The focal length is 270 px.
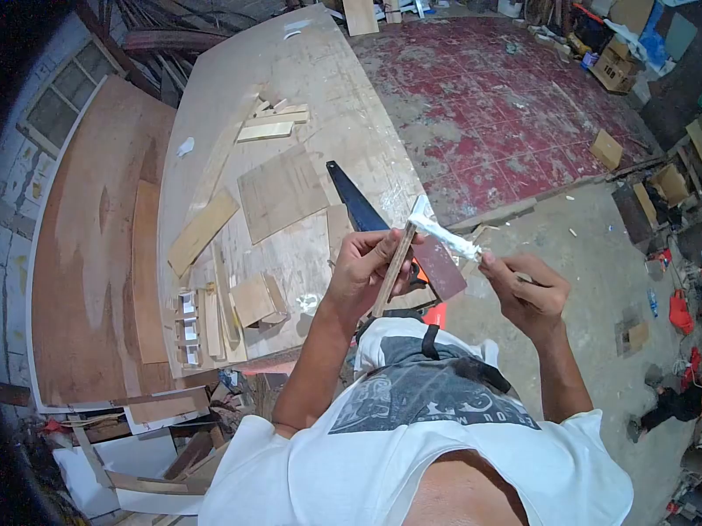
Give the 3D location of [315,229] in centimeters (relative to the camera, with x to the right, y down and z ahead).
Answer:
(-11.5, -10.8, 86.6)

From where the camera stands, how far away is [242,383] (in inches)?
59.99

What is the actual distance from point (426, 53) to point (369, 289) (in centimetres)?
237.2

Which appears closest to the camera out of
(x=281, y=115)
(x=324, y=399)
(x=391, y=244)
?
(x=391, y=244)

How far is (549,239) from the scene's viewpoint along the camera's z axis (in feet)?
4.417

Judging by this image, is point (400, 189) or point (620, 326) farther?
point (620, 326)

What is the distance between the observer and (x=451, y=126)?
1529 mm

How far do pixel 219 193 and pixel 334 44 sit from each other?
1045mm

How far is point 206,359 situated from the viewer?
30.33 inches

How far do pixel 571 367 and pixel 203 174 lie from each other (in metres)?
1.333

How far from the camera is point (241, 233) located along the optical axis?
36.31 inches

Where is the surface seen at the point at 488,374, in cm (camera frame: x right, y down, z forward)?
(20.5, 17.1, 34.6)

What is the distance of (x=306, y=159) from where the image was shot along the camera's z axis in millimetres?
951

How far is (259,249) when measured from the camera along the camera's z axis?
900 mm

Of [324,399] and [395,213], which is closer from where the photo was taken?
[324,399]

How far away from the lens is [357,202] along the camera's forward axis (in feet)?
2.820

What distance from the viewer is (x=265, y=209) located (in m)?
0.929

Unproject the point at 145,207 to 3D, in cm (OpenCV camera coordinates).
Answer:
(-136.2, -36.2, 135.7)

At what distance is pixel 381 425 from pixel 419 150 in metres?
1.608

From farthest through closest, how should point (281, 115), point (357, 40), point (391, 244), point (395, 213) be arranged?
1. point (357, 40)
2. point (281, 115)
3. point (395, 213)
4. point (391, 244)

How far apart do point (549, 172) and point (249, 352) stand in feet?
6.299

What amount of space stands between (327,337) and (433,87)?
2.032 metres

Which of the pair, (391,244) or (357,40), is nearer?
(391,244)
